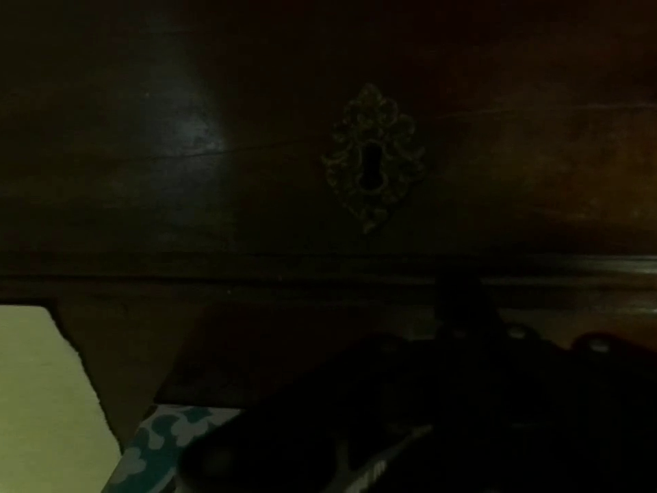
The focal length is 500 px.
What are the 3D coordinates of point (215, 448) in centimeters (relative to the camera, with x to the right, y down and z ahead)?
(-1.9, 3.5, 8.8)

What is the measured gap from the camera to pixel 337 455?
0.103 metres

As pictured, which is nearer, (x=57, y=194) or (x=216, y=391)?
(x=57, y=194)

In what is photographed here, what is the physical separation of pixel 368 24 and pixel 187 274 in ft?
0.374

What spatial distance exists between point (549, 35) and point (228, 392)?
193mm

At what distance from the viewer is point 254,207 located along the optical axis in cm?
17.6

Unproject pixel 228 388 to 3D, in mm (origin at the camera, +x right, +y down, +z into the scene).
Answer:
(-45, 65, 233)

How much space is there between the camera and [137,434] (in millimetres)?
232

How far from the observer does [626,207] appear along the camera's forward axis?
14.8cm

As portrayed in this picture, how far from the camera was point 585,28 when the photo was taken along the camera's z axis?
0.128m

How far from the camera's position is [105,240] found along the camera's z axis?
0.197 m

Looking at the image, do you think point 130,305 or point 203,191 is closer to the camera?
point 203,191

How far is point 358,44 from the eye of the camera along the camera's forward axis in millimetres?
141

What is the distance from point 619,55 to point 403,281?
0.096 m

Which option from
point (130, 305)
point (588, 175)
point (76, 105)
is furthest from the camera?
point (130, 305)

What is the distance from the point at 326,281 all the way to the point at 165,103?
80mm

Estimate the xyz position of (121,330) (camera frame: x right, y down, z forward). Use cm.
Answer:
(-8.8, 3.6, 22.4)

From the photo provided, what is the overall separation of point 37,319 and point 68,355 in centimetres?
2.2

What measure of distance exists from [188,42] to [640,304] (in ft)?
0.552

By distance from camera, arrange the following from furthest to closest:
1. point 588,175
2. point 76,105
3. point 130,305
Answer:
1. point 130,305
2. point 76,105
3. point 588,175

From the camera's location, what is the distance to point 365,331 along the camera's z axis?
0.644ft

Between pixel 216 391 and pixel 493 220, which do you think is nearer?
pixel 493 220

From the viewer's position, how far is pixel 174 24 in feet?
0.493
